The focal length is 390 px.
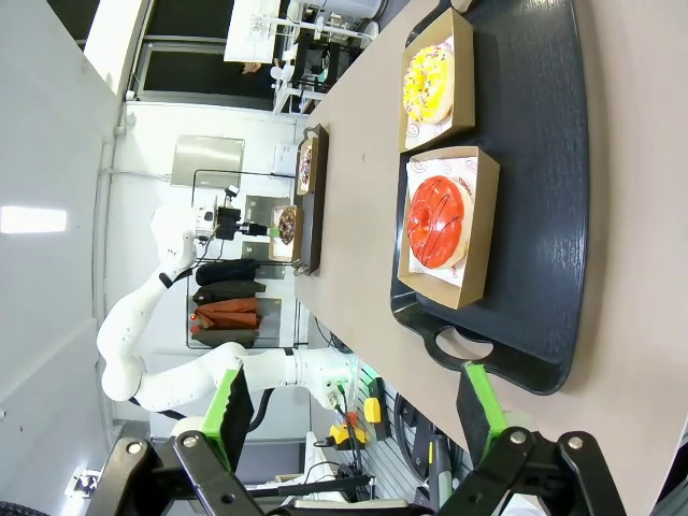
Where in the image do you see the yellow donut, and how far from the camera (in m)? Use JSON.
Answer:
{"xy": [429, 81], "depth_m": 0.389}

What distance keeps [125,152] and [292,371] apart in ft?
13.531

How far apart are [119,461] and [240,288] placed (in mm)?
4456

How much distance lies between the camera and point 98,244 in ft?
12.111

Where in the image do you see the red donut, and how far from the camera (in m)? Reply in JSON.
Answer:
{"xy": [440, 220], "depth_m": 0.370}

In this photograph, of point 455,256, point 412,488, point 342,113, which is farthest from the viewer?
point 342,113

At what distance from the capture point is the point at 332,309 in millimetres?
836

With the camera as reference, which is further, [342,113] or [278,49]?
[278,49]

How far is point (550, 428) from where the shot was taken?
0.258 m

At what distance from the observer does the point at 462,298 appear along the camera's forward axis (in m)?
0.343

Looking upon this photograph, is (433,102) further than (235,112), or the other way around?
(235,112)

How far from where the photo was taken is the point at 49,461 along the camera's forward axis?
2181 mm

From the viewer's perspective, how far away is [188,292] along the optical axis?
4.301 meters

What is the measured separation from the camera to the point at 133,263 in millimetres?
4084

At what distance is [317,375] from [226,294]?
11.364 feet

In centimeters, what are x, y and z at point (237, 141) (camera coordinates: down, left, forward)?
(-148.7, 128.4, 435.1)

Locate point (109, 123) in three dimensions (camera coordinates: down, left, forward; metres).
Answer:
(-1.610, 2.650, 3.609)

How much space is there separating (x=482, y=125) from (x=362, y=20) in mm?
3203

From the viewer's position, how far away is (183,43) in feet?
12.987
